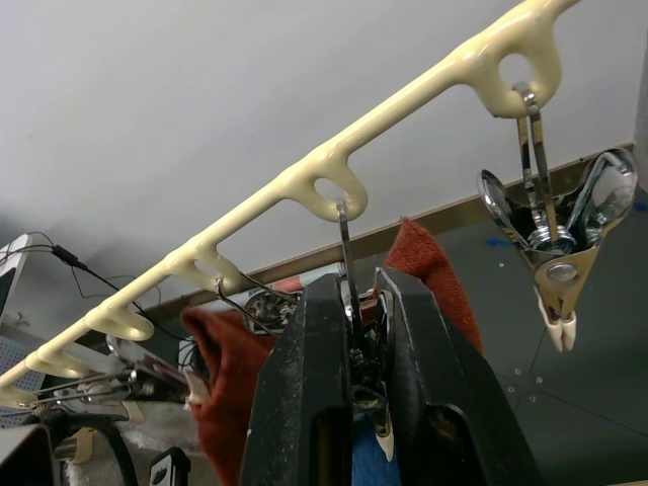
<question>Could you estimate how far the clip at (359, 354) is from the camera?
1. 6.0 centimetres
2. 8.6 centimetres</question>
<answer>2</answer>
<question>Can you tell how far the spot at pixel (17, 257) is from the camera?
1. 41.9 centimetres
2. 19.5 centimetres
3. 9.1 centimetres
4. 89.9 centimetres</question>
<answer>4</answer>
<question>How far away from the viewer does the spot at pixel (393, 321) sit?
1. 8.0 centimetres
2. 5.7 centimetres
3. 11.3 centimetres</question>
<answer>1</answer>
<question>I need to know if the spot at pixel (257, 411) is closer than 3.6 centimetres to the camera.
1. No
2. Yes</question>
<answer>1</answer>
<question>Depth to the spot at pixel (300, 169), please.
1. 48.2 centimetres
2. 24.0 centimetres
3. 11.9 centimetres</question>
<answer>3</answer>
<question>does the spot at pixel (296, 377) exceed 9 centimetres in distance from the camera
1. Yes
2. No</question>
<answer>2</answer>
